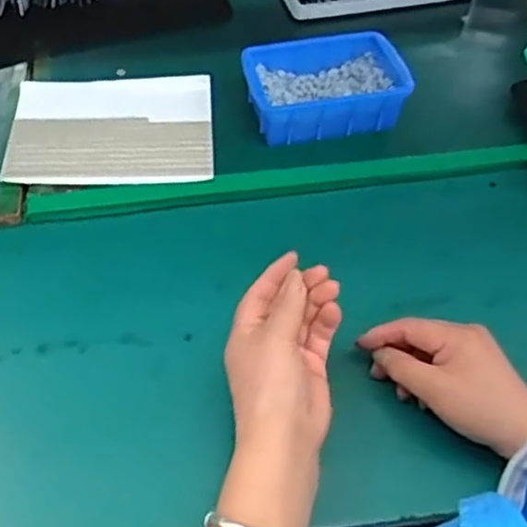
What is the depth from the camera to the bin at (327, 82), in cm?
67.5
